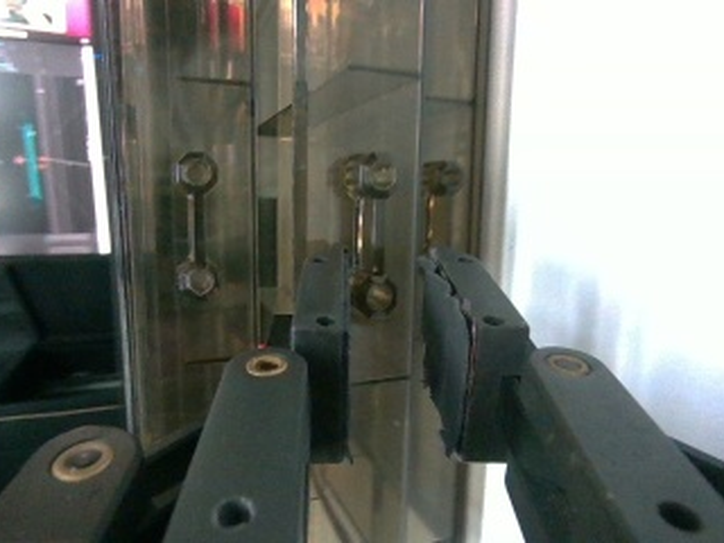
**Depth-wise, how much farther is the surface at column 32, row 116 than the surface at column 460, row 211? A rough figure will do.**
52 inches

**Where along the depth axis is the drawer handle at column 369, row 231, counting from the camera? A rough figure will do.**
5 inches

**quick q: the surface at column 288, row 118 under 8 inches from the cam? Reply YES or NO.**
YES

